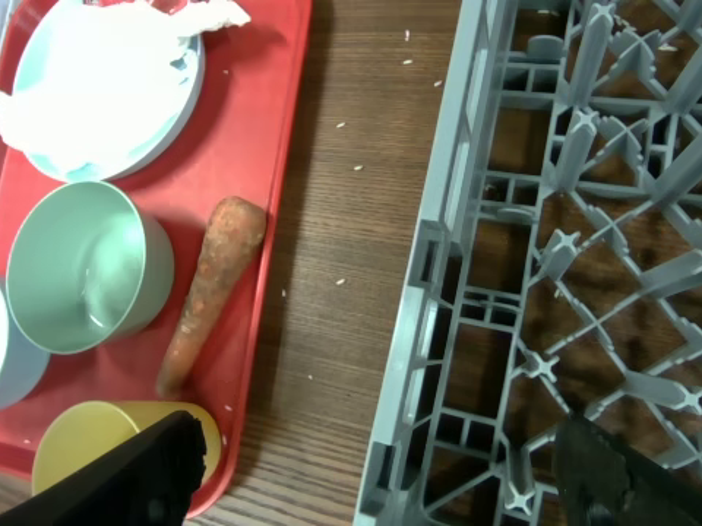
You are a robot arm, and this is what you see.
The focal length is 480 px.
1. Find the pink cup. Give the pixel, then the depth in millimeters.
no pink cup visible
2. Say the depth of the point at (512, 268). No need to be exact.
about 280 mm
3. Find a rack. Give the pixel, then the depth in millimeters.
(644, 219), 261 mm
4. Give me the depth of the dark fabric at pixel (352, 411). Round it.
not in this picture
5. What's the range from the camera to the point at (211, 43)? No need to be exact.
about 383 mm
